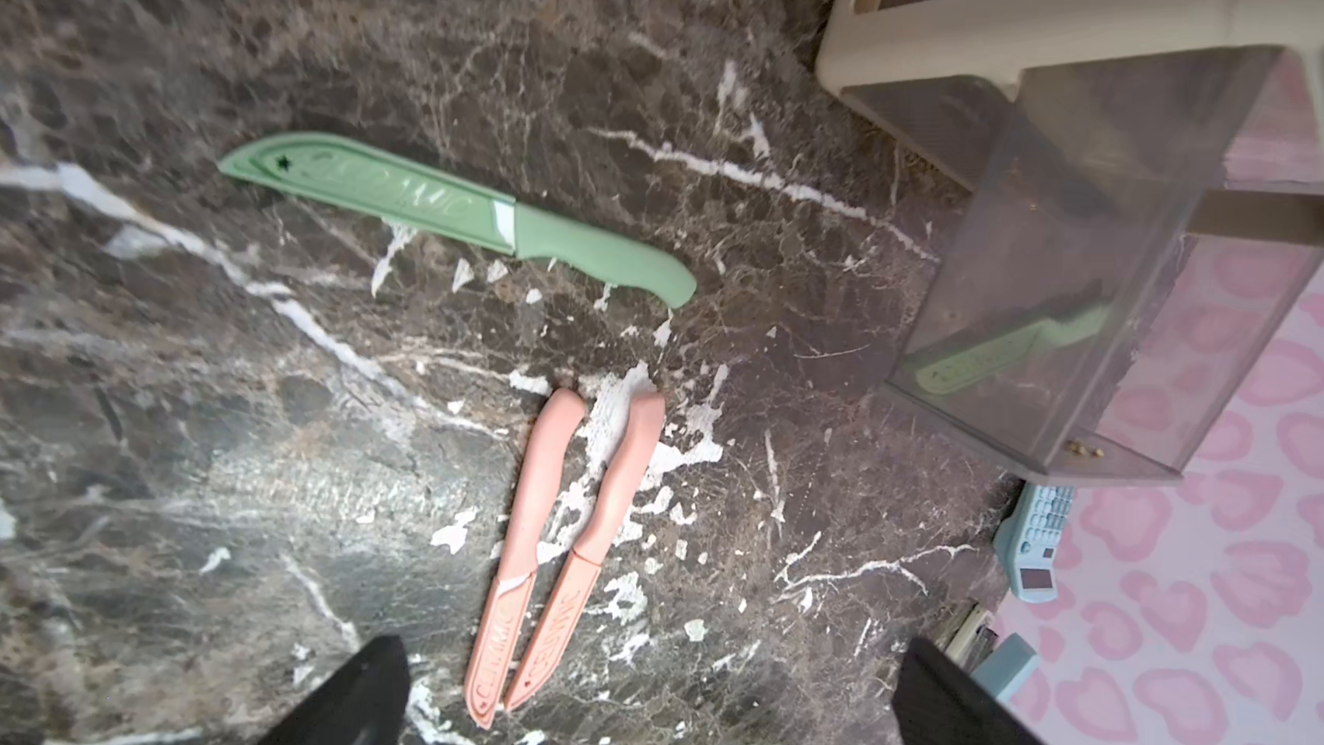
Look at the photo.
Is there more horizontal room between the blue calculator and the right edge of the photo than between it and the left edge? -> No.
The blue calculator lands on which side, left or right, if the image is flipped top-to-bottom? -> Right.
